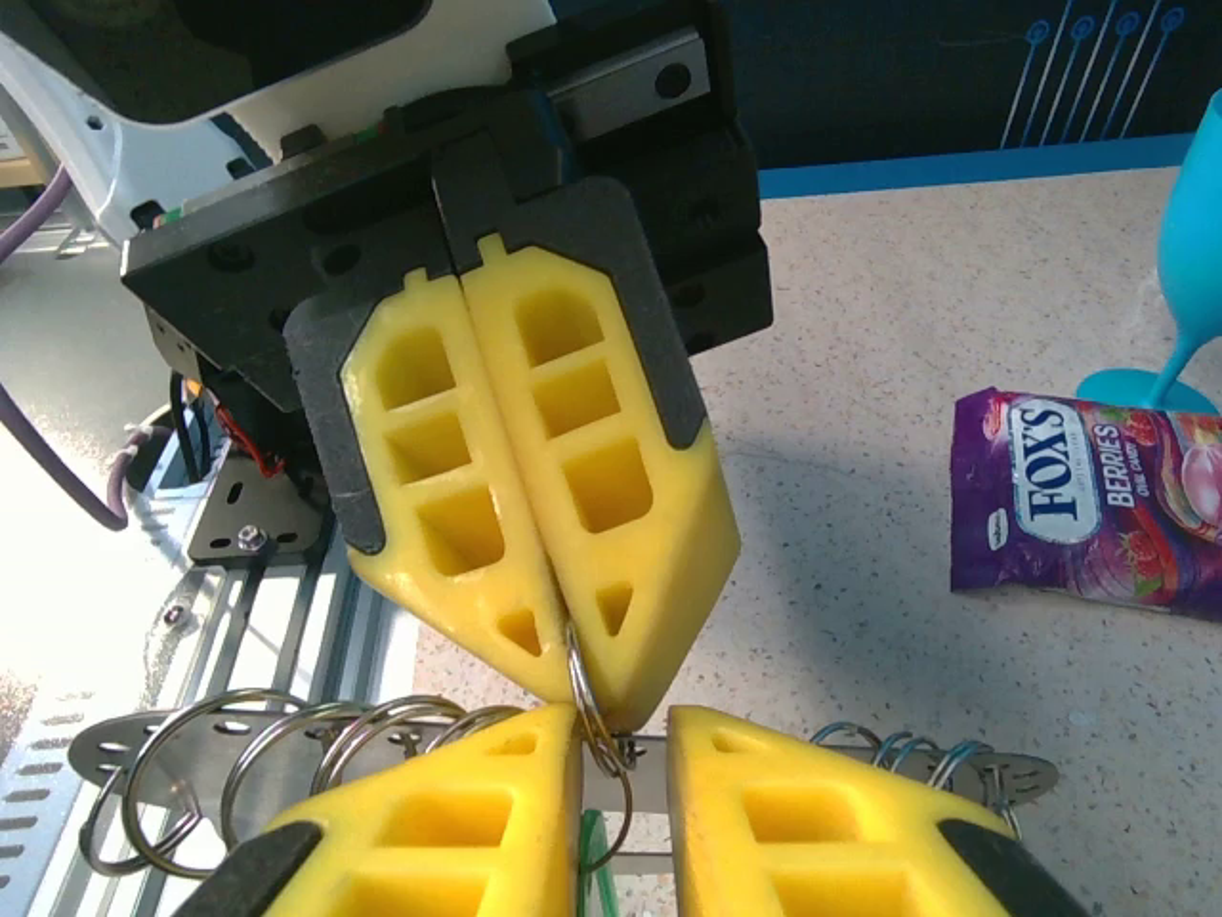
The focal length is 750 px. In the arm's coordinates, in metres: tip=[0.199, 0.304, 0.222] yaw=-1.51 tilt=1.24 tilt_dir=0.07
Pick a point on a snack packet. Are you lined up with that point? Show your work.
Snack packet: at (1093, 501)
Where the gripper would land if lowered vertically: (625, 744)
Offset right in the image: about 0.214 m
Offset up in the image: about 0.189 m
Image right, in the arm's axes = (cos(yaw), sin(yaw)) = (cos(-1.51), sin(-1.51)) = (0.061, -0.998)
Image up, in the arm's axes = (-sin(yaw), cos(yaw)) = (0.998, 0.061)
Move = offset right * image right + offset up * image up = 0.214 * (0.061, -0.998) + 0.189 * (0.998, 0.061) = (0.202, -0.202) m
Target = tip + move = (0.199, 0.304) + (0.202, -0.202) = (0.401, 0.102) m
Distance to move = sqrt(0.202^2 + (-0.202)^2) = 0.286 m
Lined up (within 0.02 m)? 0.286 >= 0.02, so no
